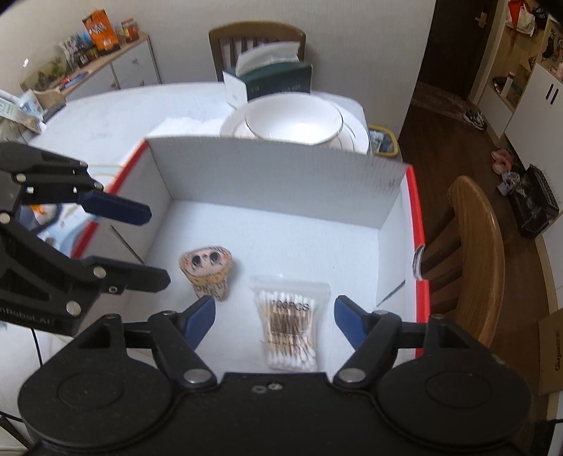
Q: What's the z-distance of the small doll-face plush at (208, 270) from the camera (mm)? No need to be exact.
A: roughly 246 mm
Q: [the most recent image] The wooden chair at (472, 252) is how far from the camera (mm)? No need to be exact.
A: roughly 297 mm
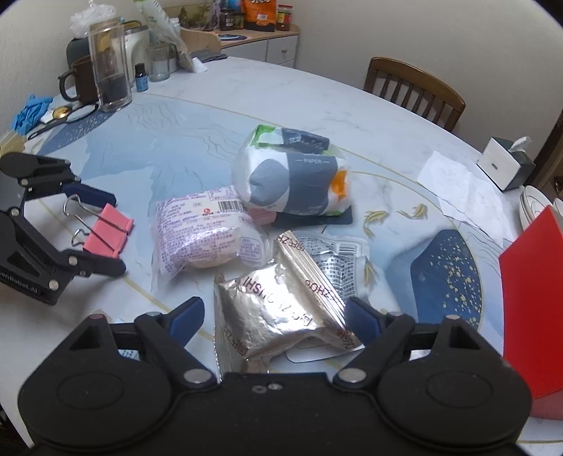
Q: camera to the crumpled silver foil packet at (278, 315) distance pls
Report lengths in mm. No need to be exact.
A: roughly 130 mm
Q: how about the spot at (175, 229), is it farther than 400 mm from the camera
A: nope
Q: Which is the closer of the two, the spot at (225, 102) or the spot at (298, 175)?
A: the spot at (298, 175)
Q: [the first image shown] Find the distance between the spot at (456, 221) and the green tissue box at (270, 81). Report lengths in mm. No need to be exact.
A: roughly 394 mm
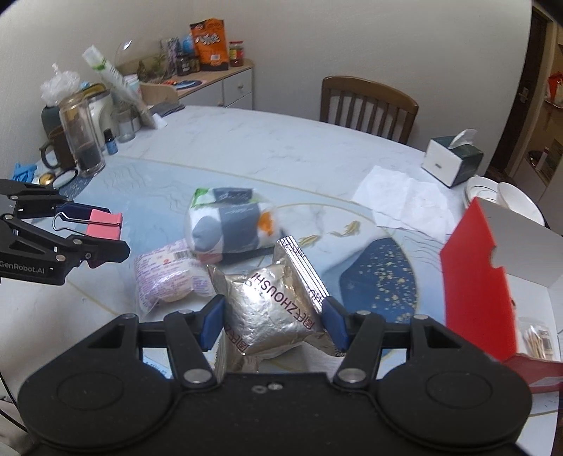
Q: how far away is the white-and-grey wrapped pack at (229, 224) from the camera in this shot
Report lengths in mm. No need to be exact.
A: roughly 270 mm
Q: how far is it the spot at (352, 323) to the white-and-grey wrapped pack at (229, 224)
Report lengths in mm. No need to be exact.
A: roughly 196 mm
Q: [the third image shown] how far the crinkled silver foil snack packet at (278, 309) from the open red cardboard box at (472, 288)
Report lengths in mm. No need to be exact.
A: roughly 225 mm
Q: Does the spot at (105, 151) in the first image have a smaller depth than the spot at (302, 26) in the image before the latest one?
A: yep
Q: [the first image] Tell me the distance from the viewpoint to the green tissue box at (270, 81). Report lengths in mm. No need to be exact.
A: roughly 389 mm
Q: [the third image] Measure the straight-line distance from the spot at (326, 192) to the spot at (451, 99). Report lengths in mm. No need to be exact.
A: roughly 1019 mm
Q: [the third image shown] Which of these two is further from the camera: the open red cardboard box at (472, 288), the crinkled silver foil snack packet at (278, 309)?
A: the open red cardboard box
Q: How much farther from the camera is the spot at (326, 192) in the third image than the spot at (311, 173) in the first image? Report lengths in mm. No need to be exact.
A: 155 mm
